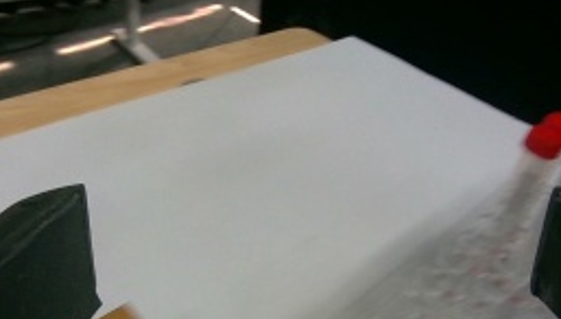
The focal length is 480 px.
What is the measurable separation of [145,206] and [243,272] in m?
0.098

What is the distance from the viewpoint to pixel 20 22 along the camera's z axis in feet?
6.433

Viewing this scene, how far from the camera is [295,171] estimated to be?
1.393ft

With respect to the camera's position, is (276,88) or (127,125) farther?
(276,88)

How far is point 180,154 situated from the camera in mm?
424

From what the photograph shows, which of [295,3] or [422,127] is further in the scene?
[295,3]

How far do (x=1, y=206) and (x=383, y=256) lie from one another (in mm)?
288

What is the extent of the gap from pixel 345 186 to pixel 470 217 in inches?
4.25

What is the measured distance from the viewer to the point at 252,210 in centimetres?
37.6

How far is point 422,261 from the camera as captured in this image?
14.05 inches

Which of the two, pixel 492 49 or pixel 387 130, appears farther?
pixel 492 49

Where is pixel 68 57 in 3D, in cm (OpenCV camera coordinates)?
(-79.9, -38.2, 179.0)

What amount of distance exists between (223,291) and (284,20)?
1458mm

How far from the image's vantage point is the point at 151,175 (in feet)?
1.293

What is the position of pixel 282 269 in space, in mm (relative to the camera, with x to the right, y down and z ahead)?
(1, 78, 333)

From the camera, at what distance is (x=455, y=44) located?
46.69 inches

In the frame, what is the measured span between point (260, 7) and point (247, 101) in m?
1.228

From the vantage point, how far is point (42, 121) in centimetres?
46.7

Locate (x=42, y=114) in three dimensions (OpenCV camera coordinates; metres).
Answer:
(-0.241, -0.045, 0.476)

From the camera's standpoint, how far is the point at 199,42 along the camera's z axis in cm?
203.7

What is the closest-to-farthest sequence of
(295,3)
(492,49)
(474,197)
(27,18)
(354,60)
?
(474,197)
(354,60)
(492,49)
(295,3)
(27,18)

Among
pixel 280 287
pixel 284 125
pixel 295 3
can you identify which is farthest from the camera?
pixel 295 3

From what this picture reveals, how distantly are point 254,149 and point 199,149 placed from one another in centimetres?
5.0
